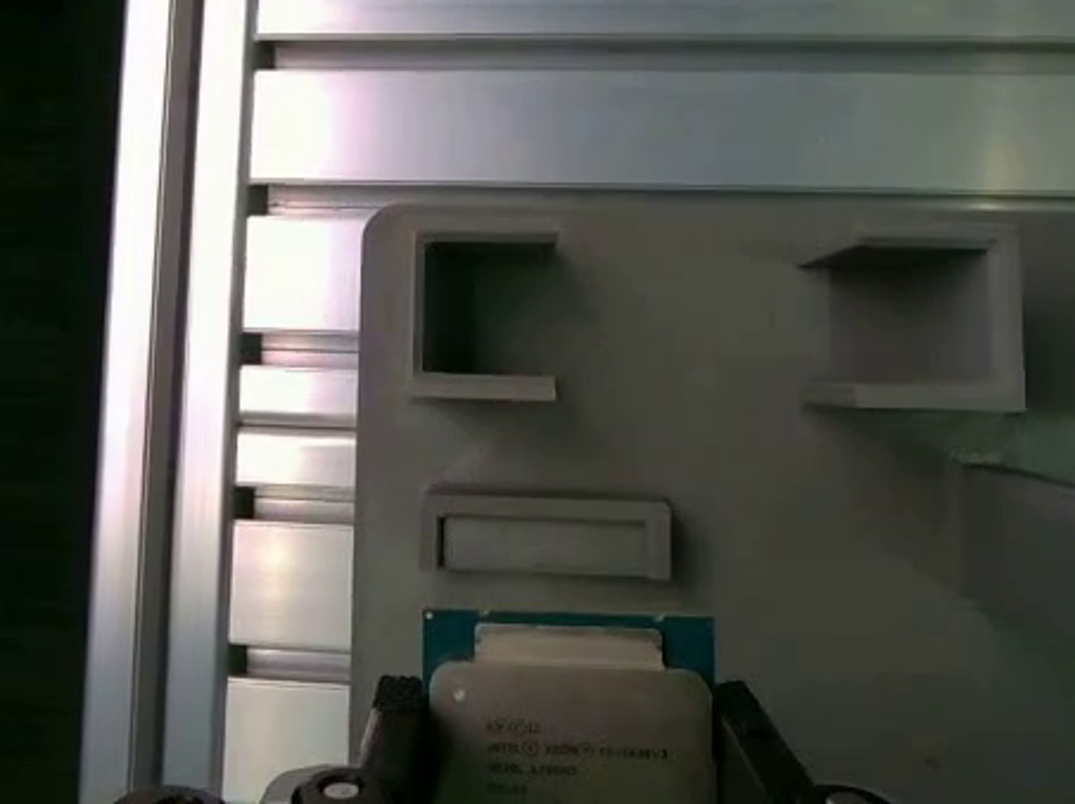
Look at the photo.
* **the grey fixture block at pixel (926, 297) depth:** 214 mm
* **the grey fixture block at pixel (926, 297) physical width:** 44 mm
